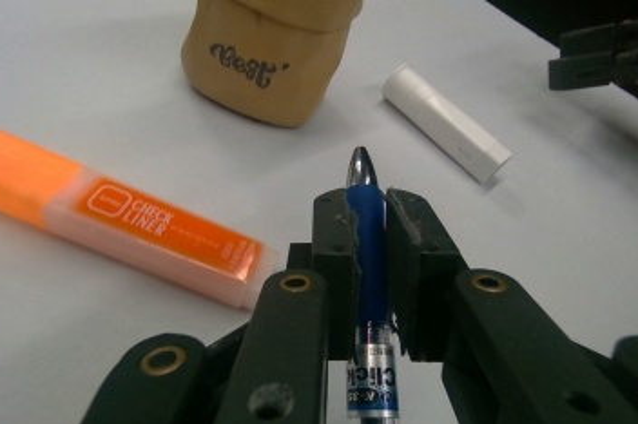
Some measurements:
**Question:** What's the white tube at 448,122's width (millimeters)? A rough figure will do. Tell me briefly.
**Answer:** 25 millimeters or so.

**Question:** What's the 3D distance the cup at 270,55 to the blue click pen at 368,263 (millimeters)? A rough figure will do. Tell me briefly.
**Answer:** Around 127 millimeters.

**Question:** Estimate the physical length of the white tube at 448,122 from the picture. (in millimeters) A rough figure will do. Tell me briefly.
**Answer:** Estimated 89 millimeters.

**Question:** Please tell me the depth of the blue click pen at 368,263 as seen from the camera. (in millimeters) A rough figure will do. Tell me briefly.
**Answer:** Close to 95 millimeters.

